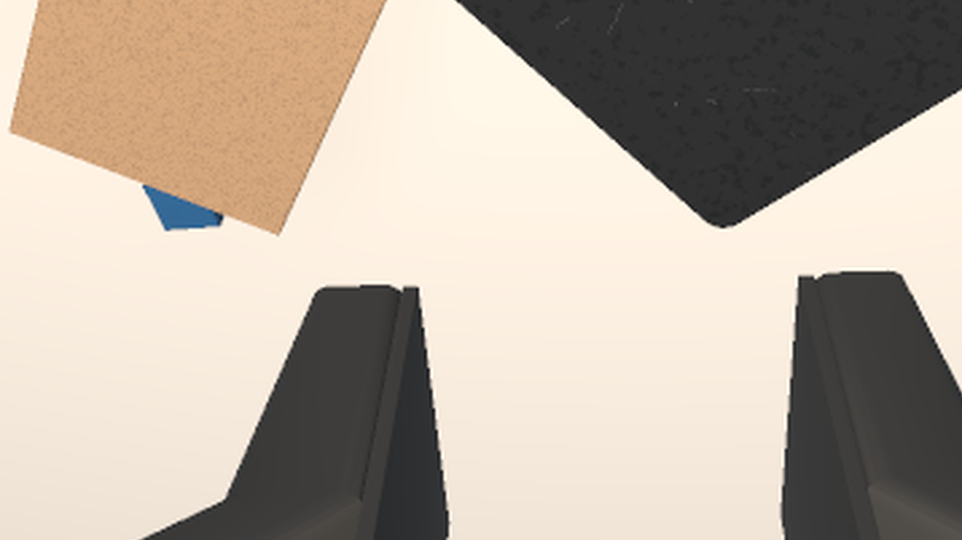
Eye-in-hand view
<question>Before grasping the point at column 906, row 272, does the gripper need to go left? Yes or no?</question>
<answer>no</answer>
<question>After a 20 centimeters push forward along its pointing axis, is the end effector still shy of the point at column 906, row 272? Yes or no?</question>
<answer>yes</answer>
